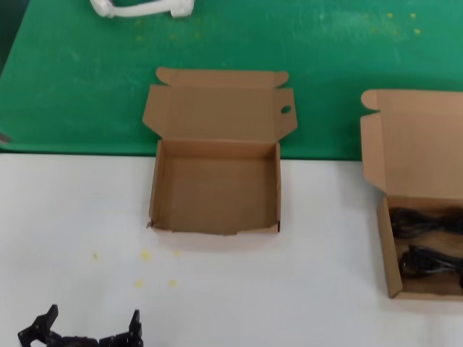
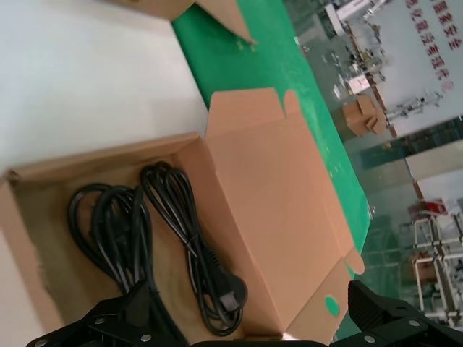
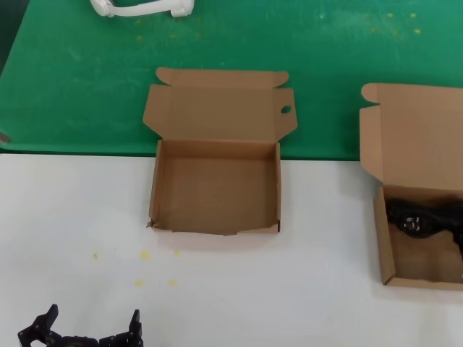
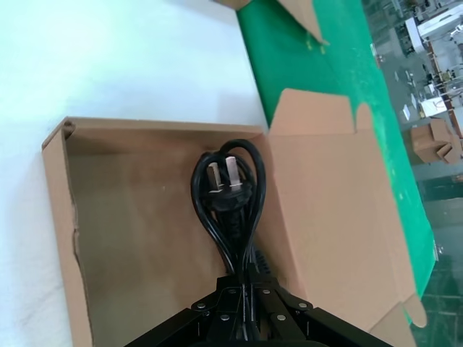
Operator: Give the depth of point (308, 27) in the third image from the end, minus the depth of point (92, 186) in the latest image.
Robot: 3.93 m
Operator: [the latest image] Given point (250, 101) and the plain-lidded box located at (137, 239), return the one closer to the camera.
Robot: the plain-lidded box located at (137, 239)
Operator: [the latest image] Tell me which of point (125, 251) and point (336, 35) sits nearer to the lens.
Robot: point (125, 251)
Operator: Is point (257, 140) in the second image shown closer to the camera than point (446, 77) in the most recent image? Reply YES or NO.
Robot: YES
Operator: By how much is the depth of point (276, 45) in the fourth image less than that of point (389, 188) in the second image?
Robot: 4.11 m
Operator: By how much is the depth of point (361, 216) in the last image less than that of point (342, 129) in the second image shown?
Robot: 3.23 m
